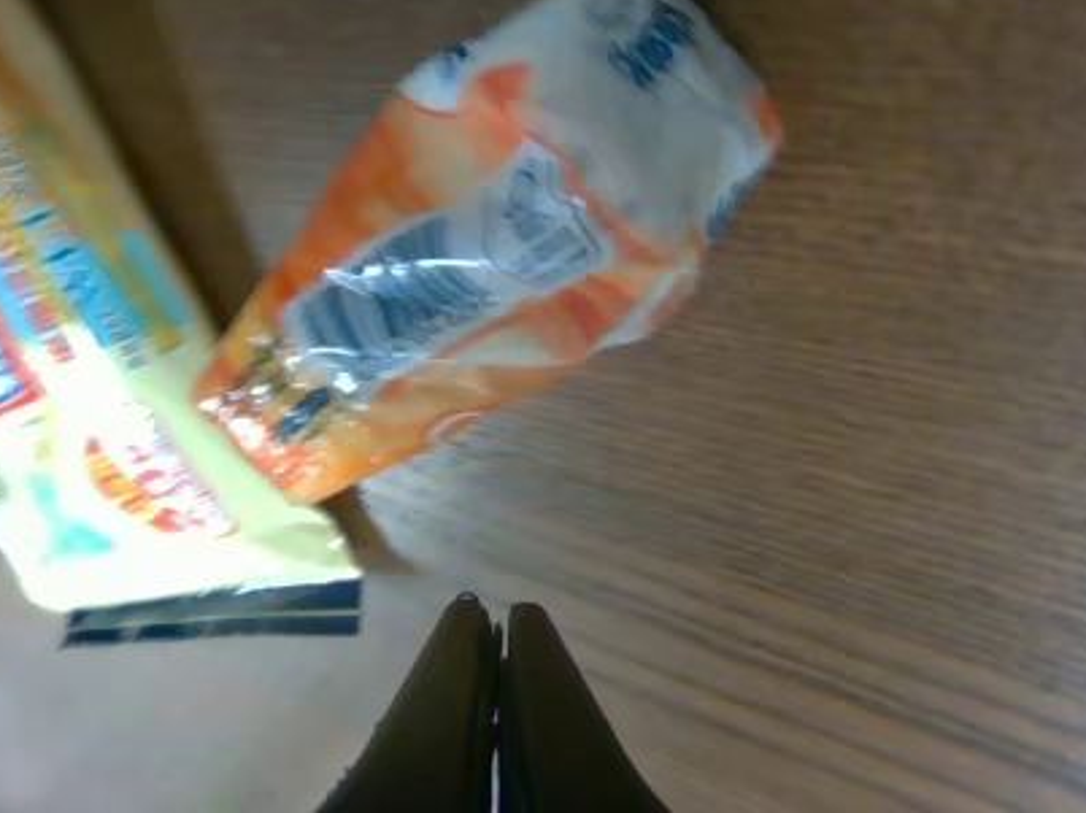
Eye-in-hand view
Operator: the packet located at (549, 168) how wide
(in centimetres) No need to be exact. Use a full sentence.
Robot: In reality, the packet located at (549, 168) is 4 cm wide.
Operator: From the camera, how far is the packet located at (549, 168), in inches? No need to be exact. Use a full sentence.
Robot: The distance from the camera to the packet located at (549, 168) is 3 in.
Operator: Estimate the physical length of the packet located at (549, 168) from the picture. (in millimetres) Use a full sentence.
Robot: From one end to the other, the packet located at (549, 168) is roughly 84 mm.
